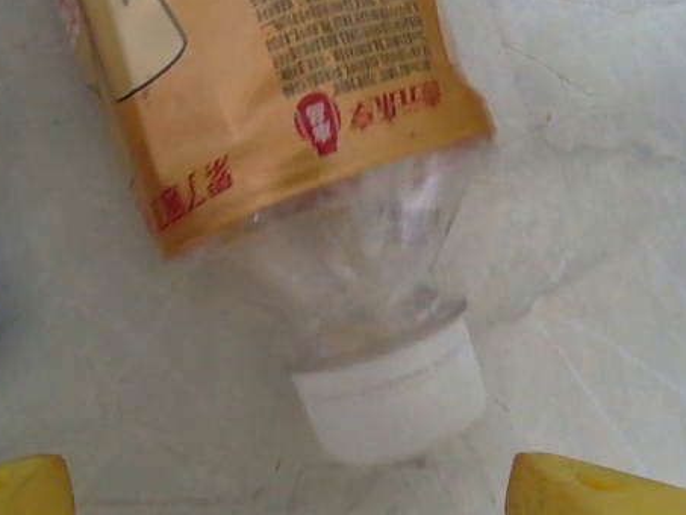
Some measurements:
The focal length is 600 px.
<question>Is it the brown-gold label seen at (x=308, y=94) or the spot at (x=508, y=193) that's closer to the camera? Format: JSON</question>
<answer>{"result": "brown-gold label seen at (x=308, y=94)"}</answer>
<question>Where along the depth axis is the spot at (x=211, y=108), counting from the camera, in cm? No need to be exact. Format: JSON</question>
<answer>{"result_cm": 7}</answer>
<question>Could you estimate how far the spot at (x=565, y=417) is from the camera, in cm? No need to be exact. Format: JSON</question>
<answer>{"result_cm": 14}</answer>
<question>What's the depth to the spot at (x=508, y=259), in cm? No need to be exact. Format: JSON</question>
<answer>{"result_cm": 14}</answer>
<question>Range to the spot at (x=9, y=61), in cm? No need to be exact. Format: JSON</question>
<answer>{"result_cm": 11}</answer>
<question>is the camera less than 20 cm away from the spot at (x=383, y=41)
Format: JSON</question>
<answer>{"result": true}</answer>
